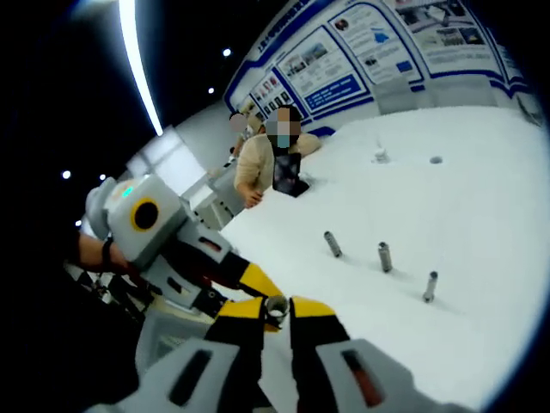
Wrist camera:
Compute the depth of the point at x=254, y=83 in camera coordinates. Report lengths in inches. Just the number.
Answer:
111.8
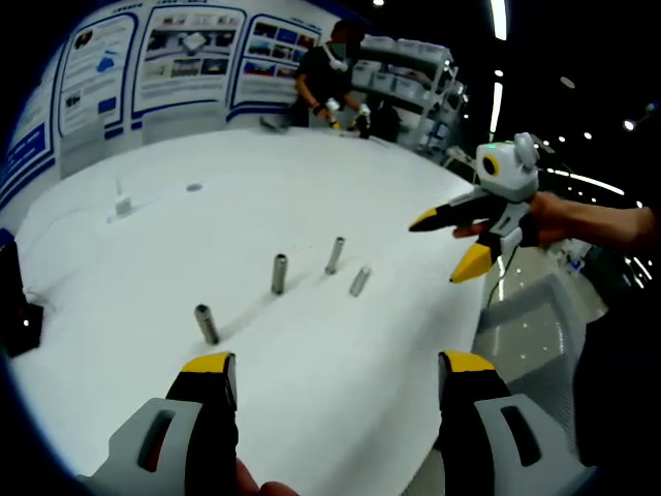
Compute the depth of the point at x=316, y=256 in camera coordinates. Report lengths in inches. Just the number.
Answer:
13.1
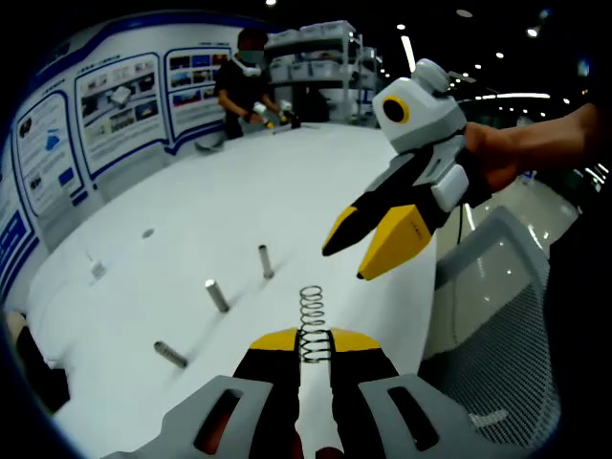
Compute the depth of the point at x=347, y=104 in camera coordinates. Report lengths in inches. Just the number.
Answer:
73.8
